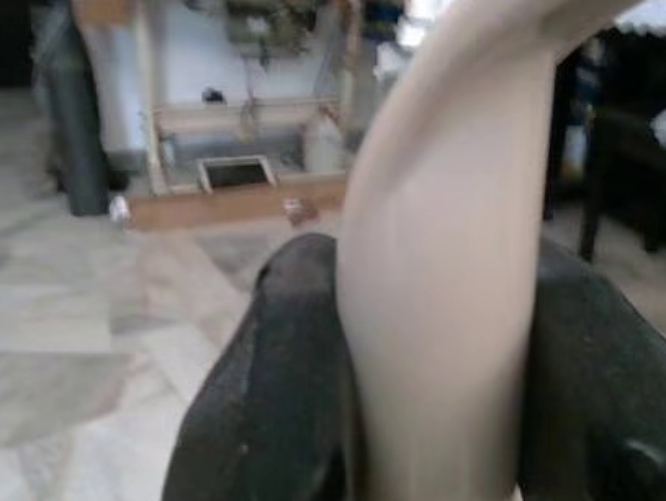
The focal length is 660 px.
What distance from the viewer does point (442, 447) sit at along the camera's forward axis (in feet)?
0.234

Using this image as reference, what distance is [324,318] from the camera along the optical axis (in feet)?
0.237

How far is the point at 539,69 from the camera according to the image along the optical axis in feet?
0.238

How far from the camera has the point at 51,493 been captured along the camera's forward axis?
3.470 feet

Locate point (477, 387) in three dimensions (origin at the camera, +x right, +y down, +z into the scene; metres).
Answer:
(0.015, 0.014, 0.068)

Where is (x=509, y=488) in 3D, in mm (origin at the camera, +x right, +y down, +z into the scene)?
(22, 29, 79)

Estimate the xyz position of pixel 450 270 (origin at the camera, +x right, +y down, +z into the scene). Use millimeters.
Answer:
(11, 2, 63)

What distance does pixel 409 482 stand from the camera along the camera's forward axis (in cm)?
7.4

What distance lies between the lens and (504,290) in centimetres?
6.5

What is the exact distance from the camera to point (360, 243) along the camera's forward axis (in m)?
0.066

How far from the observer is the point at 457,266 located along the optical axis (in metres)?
0.063

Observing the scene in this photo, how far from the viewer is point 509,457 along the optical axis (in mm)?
75
